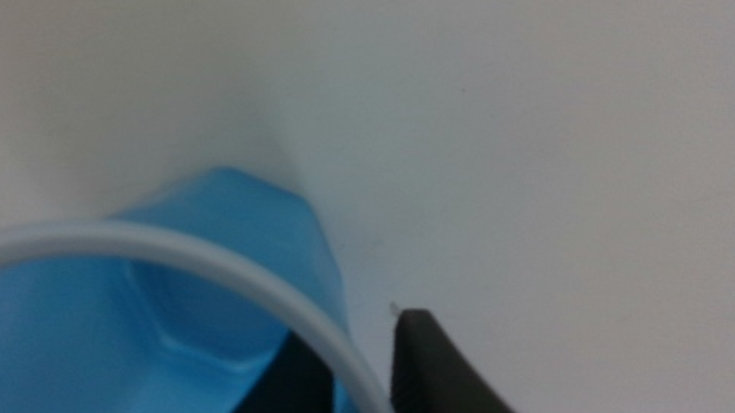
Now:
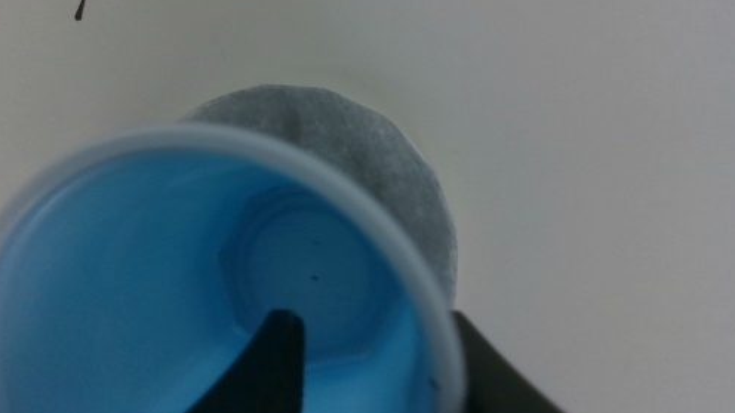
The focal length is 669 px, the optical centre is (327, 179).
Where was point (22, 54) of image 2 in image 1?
out of view
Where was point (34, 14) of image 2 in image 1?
out of view
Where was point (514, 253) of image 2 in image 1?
out of view
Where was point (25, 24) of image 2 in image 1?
out of view
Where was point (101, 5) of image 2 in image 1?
out of view
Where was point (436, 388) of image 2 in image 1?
on the gripper
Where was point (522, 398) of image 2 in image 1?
on the gripper
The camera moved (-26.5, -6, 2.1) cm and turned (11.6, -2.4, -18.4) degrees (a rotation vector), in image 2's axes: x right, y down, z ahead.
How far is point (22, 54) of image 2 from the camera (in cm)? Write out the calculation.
Same point in image 1: out of view, so can't triangulate
Depth by eye: about 18.9 cm
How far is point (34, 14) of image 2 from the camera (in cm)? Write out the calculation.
Same point in image 1: out of view, so can't triangulate
Depth by eye: about 18.9 cm
